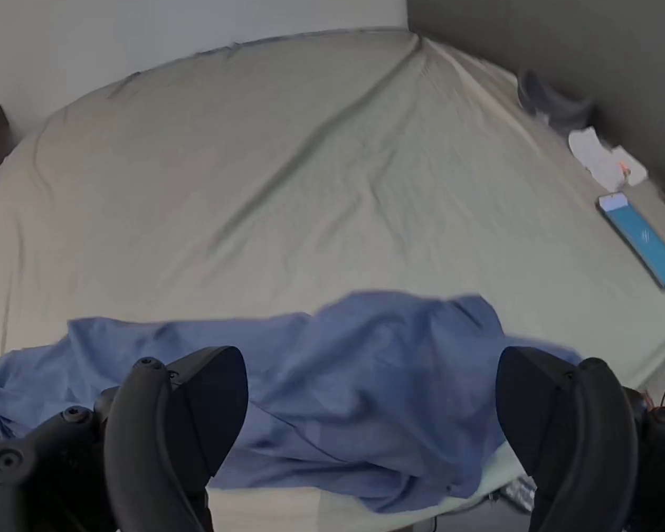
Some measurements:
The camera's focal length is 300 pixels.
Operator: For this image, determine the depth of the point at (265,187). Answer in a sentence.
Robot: That's 15.4 in.
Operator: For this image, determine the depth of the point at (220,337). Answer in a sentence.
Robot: That's 9.9 in.
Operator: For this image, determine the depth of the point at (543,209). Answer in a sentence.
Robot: That's 12.4 in.
